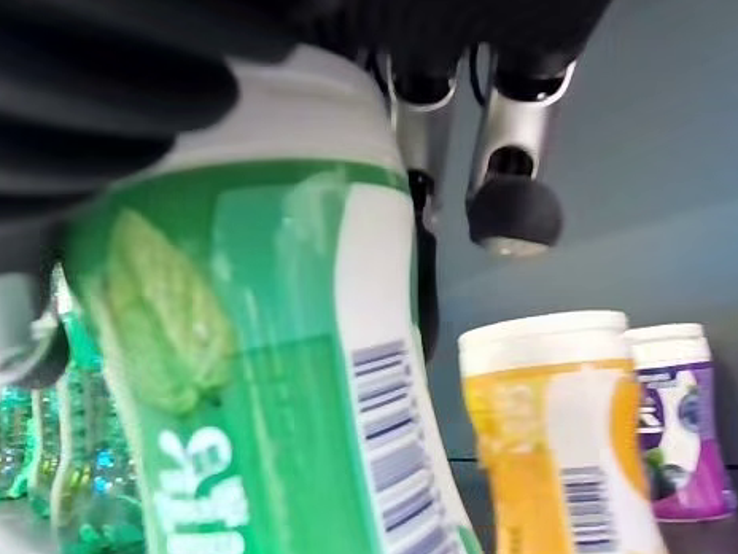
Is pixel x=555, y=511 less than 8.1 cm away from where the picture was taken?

No.

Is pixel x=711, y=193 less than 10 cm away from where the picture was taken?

No.

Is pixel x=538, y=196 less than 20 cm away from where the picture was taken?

Yes.

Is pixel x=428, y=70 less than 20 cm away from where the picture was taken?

Yes.

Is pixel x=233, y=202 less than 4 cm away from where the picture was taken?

No.

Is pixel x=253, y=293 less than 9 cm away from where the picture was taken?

Yes.

